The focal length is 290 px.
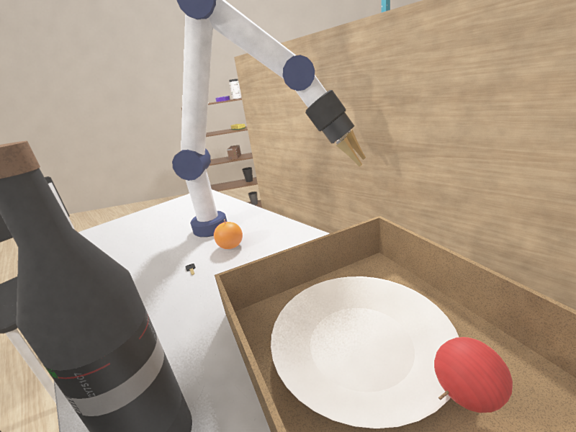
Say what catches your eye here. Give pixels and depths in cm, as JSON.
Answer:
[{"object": "plate", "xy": [362, 351], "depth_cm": 35.5}, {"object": "bottle", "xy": [84, 312], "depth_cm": 20.1}]

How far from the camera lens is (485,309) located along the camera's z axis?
1.222ft

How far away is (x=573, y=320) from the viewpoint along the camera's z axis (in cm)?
28.5

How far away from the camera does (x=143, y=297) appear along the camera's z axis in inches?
20.70

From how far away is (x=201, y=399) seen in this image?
33.4cm

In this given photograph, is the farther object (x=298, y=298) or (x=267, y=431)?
(x=298, y=298)

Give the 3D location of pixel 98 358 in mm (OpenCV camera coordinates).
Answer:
(-137, 103, 212)

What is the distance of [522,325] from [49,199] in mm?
466

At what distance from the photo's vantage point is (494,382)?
23.5 cm

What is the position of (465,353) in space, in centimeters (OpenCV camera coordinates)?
(15.2, 11.7, 25.1)

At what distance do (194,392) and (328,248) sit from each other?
0.907 feet

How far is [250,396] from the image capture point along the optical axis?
330 mm

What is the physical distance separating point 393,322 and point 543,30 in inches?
19.33

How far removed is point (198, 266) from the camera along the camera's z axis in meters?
0.593

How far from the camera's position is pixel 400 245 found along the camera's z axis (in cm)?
48.6

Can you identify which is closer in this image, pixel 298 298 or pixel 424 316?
pixel 424 316

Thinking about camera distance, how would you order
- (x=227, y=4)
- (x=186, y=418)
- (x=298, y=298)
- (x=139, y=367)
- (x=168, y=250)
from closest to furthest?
(x=139, y=367), (x=186, y=418), (x=298, y=298), (x=227, y=4), (x=168, y=250)

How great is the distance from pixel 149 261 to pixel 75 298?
47.2 centimetres
